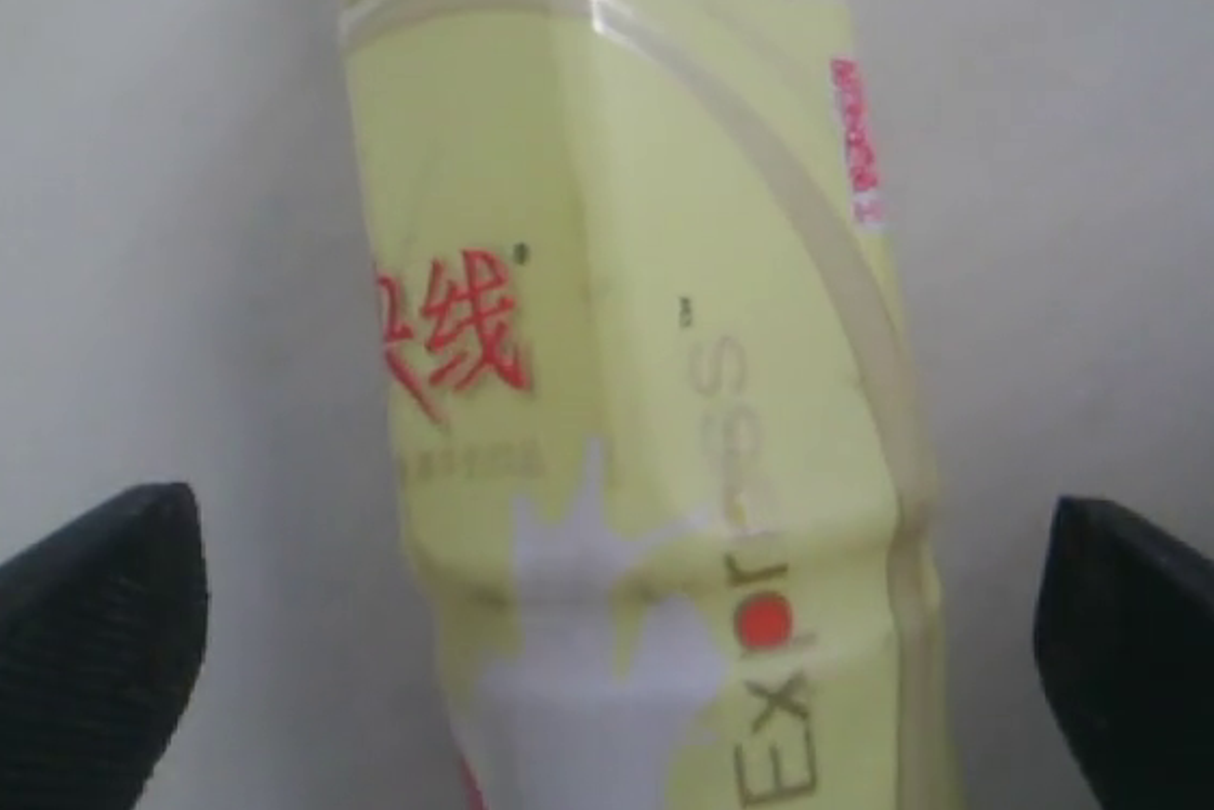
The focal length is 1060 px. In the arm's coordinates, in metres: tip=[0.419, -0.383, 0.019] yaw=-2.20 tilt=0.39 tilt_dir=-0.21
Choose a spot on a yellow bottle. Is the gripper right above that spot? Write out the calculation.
Yellow bottle: pixel (661, 447)
Going straight down, the gripper lands at: (640, 569)
Gap right in the picture ≈ 0.004 m
Gap up in the picture ≈ 0.017 m
Picture right, in the arm's axes = (cos(yaw), sin(yaw)) = (cos(-2.20), sin(-2.20)) = (-0.589, -0.808)
Picture up, in the arm's axes = (-sin(yaw), cos(yaw)) = (0.808, -0.589)
Move = gap right × picture right + gap up × picture up = 0.004 × (-0.589, -0.808) + 0.017 × (0.808, -0.589) = (0.011, -0.013) m
Goal = tip + move = (0.419, -0.383) + (0.011, -0.013) = (0.430, -0.396) m
Distance to move = √(0.011² + (-0.013)²) = 0.017 m
Lined up (within 0.02 m)? 0.017 < 0.02, so yes
